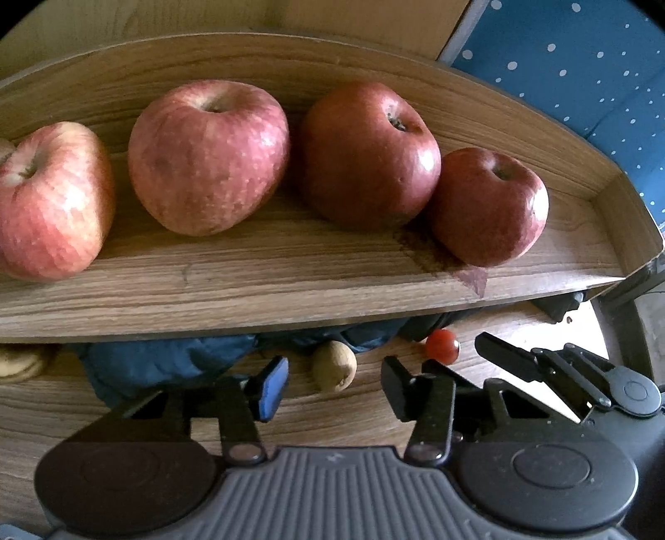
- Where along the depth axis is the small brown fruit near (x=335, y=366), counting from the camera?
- 16.6cm
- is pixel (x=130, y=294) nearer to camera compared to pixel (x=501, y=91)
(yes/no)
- yes
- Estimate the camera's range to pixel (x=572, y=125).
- 18.1cm
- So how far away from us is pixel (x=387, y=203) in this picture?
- 12.0cm
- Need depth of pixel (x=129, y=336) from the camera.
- 10.4cm
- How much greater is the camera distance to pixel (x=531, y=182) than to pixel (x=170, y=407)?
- 5.0cm
